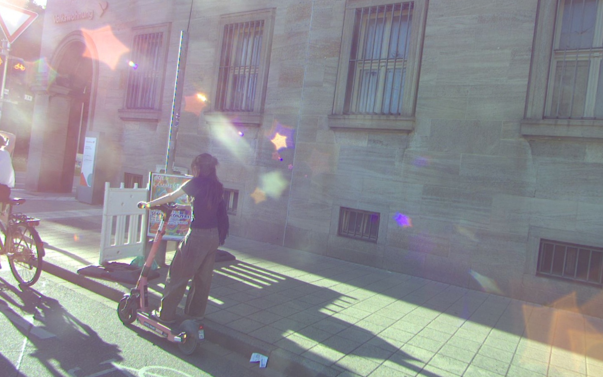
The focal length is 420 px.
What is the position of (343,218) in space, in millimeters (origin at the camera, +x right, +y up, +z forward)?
(801, -551, 7784)

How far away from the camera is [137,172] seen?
11.2 m

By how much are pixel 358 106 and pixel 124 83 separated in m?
7.08

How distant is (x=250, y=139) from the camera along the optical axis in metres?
9.07

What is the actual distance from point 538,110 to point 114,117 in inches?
417

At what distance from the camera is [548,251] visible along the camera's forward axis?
5957 millimetres

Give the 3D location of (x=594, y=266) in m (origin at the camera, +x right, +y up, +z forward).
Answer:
(4.10, -1.05, 5.62)

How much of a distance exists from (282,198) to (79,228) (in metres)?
4.16

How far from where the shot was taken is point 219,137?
962 centimetres

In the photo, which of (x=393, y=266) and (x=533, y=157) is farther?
(x=393, y=266)

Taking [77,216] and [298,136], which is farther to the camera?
[77,216]

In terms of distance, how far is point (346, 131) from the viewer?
775 cm

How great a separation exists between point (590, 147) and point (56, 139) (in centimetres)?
1501

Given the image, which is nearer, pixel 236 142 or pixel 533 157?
pixel 533 157

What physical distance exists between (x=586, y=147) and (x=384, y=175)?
3019 mm

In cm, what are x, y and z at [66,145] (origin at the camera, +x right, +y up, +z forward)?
(-809, 144, 1482)

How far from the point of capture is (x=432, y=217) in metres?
6.81

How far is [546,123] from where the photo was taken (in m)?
5.81

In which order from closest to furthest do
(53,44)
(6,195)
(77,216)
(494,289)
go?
(6,195)
(494,289)
(77,216)
(53,44)

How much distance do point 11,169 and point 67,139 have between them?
11.0m

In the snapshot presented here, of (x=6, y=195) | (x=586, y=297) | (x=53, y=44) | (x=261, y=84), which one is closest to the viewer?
(x=6, y=195)

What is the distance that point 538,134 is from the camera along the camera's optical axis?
5.88 metres

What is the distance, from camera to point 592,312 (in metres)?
5.48
